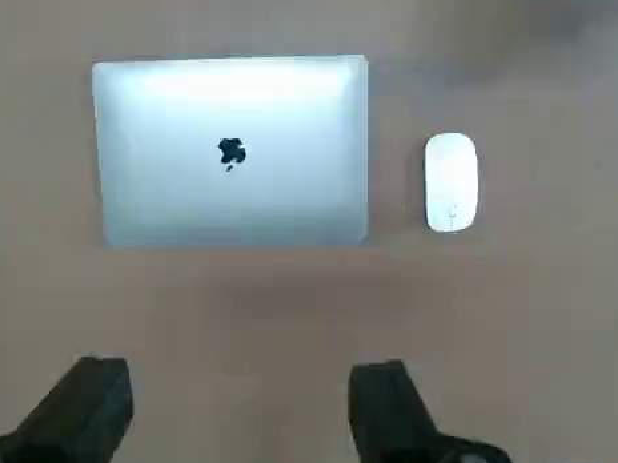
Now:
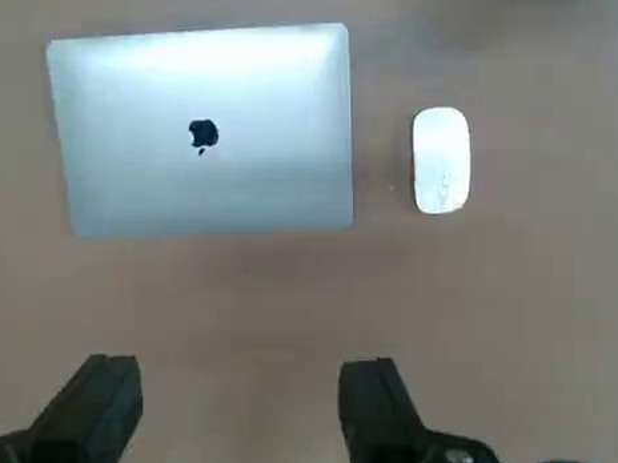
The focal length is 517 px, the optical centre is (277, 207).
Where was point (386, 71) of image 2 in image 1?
[401, 99]
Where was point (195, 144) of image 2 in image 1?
[224, 161]
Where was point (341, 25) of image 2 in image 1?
[362, 57]
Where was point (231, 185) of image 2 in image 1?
[255, 201]
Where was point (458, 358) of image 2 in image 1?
[466, 373]
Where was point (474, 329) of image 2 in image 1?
[481, 344]
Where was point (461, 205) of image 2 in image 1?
[469, 224]
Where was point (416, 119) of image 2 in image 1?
[428, 143]
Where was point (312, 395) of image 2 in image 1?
[325, 406]
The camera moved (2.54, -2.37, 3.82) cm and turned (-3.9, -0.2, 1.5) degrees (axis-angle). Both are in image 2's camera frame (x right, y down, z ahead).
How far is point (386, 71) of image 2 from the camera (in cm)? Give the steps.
Match in image 1: (401, 99)
Lens distortion: small
Without the rotation = (401, 99) rotated by (3.9, 0.2, -1.5) degrees = (402, 58)
Parallax in x = 402 − 386 = 16 px
Pixels from centre = 402 − 277 = 125 px
Depth = (focal length × move right − pixels from centre × move ahead) / parallax = (517 × 2.54 − 125 × 3.82) / 16 = (1313.18 − 477.5) / 16 = 835.68 / 16 = 52.2 cm
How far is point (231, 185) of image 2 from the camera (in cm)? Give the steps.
Match in image 1: (255, 201)
Lens distortion: small
Without the rotation = (255, 201) rotated by (3.9, 0.2, -1.5) degrees = (256, 166)
Parallax in x = 256 − 231 = 25 px
Pixels from centre = 256 − 277 = -21 px
Depth = (focal length × move right − pixels from centre × move ahead) / parallax = (517 × 2.54 − (-21) × 3.82) / 25 = (1313.18 − (-80.22)) / 25 = 1393.4 / 25 = 55.7 cm
